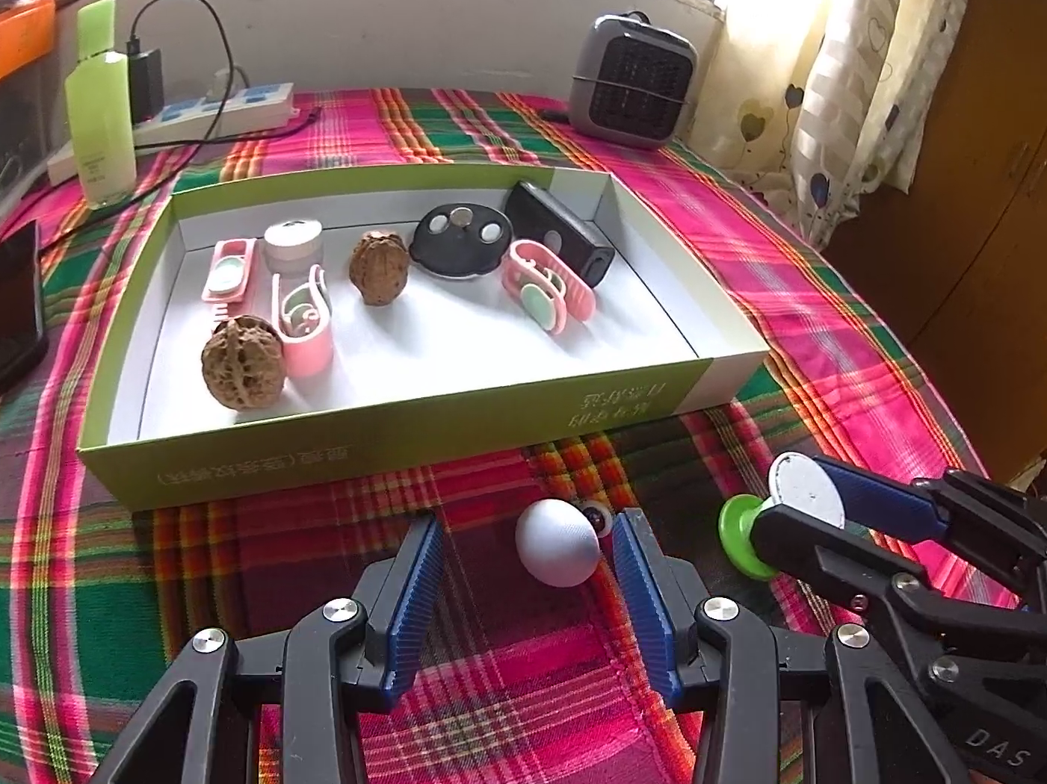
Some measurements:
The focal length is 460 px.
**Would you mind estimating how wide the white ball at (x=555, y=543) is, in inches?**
0.8 in.

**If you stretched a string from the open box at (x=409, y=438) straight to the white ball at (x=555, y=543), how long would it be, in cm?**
5.0 cm.

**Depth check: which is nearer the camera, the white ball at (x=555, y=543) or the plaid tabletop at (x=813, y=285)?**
The white ball.

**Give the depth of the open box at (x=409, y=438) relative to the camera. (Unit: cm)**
12.7 cm.

